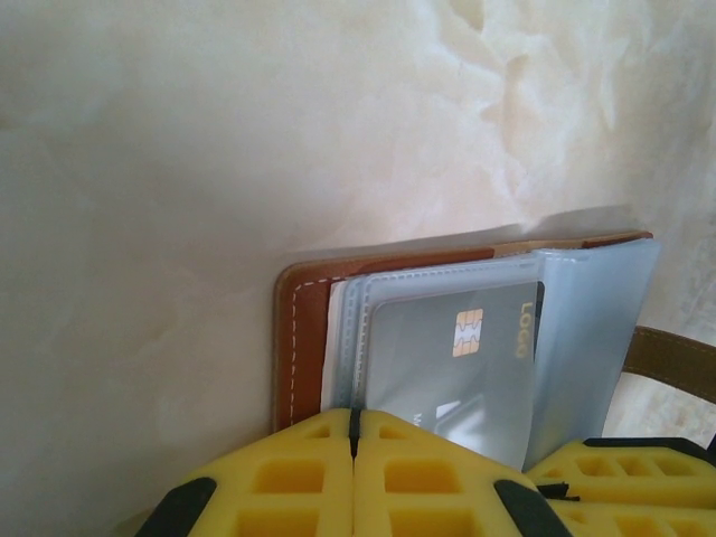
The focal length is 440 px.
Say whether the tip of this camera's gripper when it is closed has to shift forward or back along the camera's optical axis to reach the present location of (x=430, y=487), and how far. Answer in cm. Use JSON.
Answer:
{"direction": "back", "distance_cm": 2.2}

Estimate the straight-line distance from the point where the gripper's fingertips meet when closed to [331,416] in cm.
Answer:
1.1

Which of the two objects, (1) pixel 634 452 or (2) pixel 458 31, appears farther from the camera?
(1) pixel 634 452

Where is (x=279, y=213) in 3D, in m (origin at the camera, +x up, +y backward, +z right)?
(0.010, -0.076, -0.012)

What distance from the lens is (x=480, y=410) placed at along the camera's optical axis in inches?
4.52

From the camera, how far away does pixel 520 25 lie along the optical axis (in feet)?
0.324

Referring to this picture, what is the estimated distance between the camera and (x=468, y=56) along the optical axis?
92mm

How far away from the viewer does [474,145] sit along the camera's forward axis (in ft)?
0.330

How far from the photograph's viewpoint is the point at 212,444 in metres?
0.081

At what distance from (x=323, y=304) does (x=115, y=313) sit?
0.035 m

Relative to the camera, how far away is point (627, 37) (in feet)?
0.414

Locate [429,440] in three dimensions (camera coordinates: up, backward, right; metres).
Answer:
(-0.029, -0.076, 0.014)

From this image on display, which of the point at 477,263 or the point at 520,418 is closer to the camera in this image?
the point at 477,263

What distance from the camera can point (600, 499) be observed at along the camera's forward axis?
0.413 feet

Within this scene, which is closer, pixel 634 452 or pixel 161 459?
pixel 161 459

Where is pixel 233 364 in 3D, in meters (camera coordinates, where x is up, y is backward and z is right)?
(-0.016, -0.079, -0.021)

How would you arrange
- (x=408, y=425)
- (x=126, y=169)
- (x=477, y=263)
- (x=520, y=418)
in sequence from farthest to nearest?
(x=520, y=418) → (x=477, y=263) → (x=408, y=425) → (x=126, y=169)

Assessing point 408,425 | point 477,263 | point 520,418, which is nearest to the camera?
point 408,425

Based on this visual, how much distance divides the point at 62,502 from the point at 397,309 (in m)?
0.066

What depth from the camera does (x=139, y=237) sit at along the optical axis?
6.4 cm

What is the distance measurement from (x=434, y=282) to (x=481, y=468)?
0.040 meters

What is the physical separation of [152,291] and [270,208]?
2.3cm

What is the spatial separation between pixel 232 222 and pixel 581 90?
0.343ft

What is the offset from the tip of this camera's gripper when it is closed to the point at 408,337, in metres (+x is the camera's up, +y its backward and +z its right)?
(0.020, -0.001, 0.012)

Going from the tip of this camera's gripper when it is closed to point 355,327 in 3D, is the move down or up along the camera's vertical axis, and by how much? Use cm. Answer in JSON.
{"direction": "up", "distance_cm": 2.3}

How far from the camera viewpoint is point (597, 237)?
146mm
